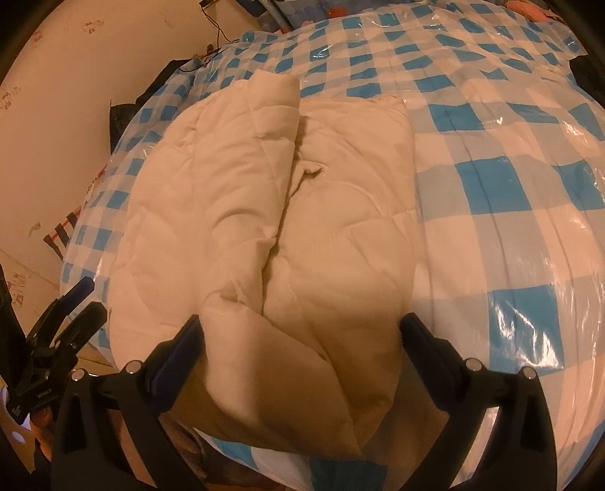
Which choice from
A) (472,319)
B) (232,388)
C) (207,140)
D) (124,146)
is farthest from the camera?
(124,146)

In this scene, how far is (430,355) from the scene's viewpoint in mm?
76

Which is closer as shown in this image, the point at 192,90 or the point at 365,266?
the point at 365,266

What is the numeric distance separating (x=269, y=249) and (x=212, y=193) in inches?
1.96

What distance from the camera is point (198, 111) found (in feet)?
0.550

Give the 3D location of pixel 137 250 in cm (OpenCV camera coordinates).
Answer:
(-12.3, -0.1, 14.0)

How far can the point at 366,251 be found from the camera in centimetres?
12.4

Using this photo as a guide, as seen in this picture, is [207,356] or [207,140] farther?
[207,140]

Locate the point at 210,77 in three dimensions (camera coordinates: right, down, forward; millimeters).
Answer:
(-331, -628, 605)

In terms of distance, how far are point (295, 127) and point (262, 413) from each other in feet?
0.575

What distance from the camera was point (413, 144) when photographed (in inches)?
6.64

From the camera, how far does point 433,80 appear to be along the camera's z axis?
240 mm

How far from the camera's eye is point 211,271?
0.373 feet

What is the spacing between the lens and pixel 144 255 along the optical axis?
137 millimetres

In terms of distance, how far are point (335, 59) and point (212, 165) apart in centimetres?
53.6

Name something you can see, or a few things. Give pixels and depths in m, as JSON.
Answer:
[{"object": "comforter", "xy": [227, 189], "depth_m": 0.128}, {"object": "checked sheet", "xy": [491, 189], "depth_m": 0.137}]

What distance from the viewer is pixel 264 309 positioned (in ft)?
0.374

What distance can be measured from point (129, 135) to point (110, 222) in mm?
350
